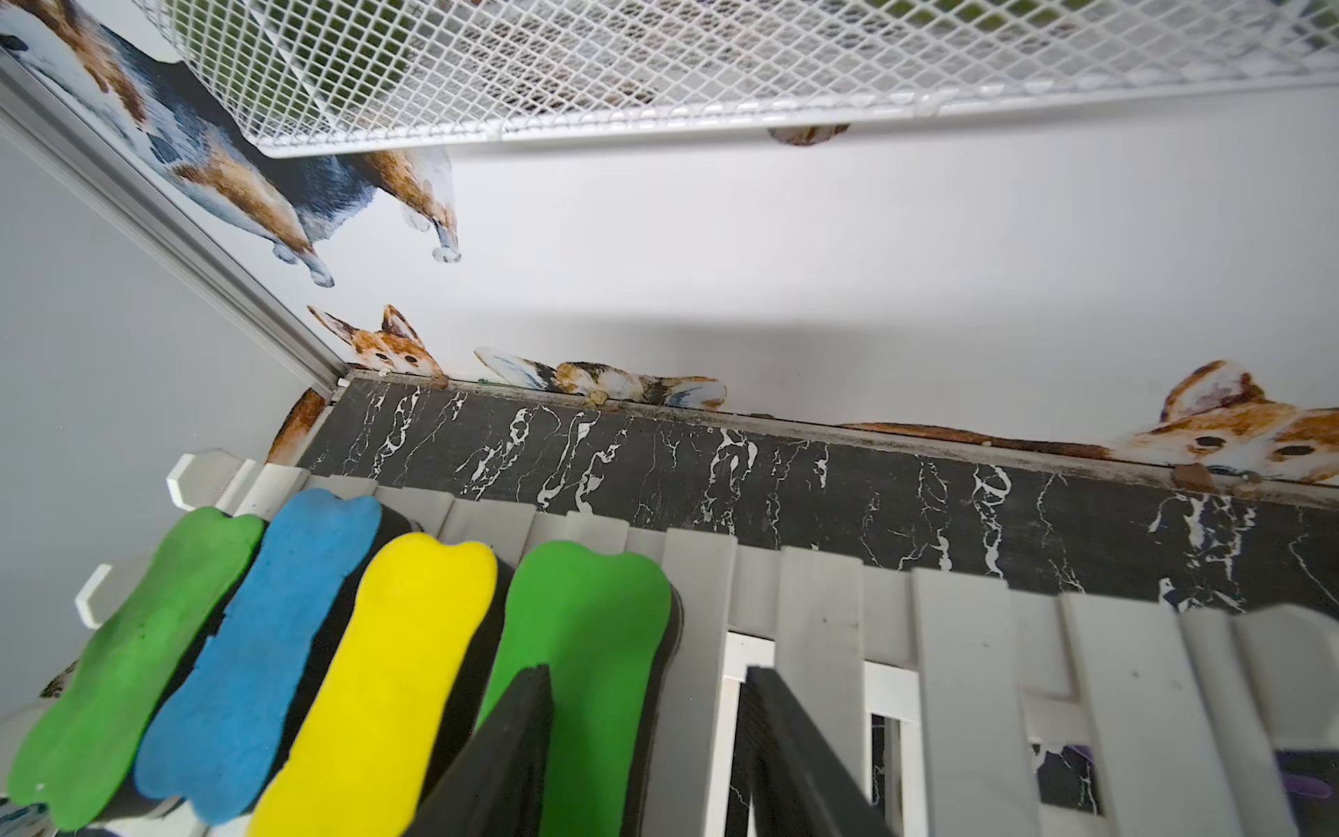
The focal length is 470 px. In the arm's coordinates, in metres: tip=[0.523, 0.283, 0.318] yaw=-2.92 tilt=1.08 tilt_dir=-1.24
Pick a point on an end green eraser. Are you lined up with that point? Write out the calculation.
End green eraser: at (580, 636)
Where the gripper would land, going straight down: (652, 691)
Gap right in the picture: about -0.015 m
Gap up in the picture: about 0.010 m
Picture right, in the arm's axes = (cos(yaw), sin(yaw)) = (cos(-2.92), sin(-2.92)) = (-0.976, -0.220)
Picture up, in the arm's axes = (-sin(yaw), cos(yaw)) = (0.220, -0.976)
Move = gap right * picture right + gap up * picture up = -0.015 * (-0.976, -0.220) + 0.010 * (0.220, -0.976) = (0.017, -0.006) m
Target = tip + move = (0.523, 0.283) + (0.017, -0.006) = (0.540, 0.277) m
Length of the move = sqrt(0.017^2 + (-0.006)^2) = 0.018 m
Lined up (within 0.02 m)? 0.018 < 0.02, so yes
